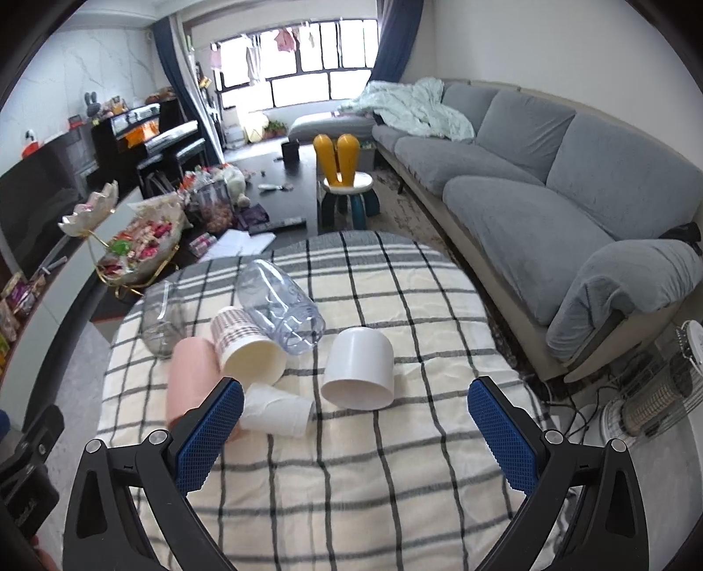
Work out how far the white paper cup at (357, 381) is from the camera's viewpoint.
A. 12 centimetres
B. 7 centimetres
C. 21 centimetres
C. 21 centimetres
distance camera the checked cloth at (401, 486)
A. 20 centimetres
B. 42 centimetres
A. 20 centimetres
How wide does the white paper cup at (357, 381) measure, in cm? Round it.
6 centimetres
